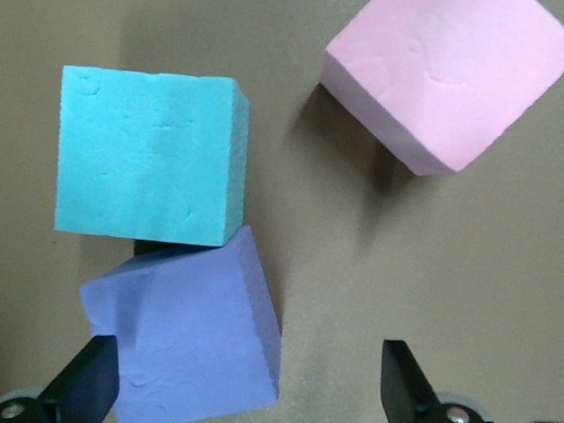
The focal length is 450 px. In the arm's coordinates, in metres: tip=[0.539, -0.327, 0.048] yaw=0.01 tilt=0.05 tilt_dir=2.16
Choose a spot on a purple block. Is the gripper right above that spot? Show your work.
Purple block: at (190, 333)
Spot straight below the gripper: (251, 362)
Error right in the image: about -0.021 m
Error up in the image: about 0.013 m
Image right, in the arm's axes = (cos(yaw), sin(yaw)) = (cos(0.01), sin(0.01)) = (1.000, 0.010)
Image up, in the arm's axes = (-sin(yaw), cos(yaw)) = (-0.010, 1.000)
Move = error right * image right + error up * image up = -0.021 * (1.000, 0.010) + 0.013 * (-0.010, 1.000) = (-0.021, 0.013) m
New position = tip + move = (0.539, -0.327) + (-0.021, 0.013) = (0.518, -0.314) m
Distance to move = sqrt((-0.021)^2 + 0.013^2) = 0.025 m
Lined up (within 0.02 m)? 0.025 >= 0.02, so no
